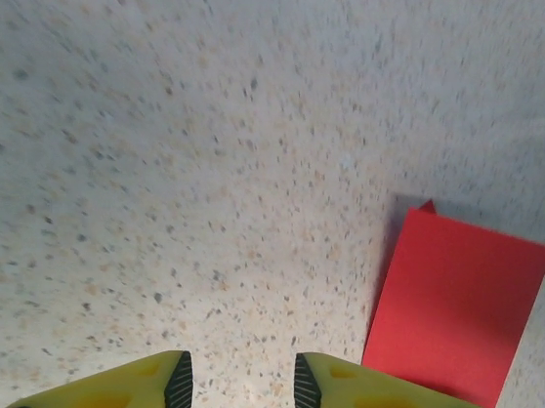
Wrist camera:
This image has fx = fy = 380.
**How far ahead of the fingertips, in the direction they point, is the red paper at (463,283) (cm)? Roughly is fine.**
11

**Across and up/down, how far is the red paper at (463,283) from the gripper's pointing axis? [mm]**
121 right / 48 down

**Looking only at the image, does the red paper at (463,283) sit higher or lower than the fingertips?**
higher

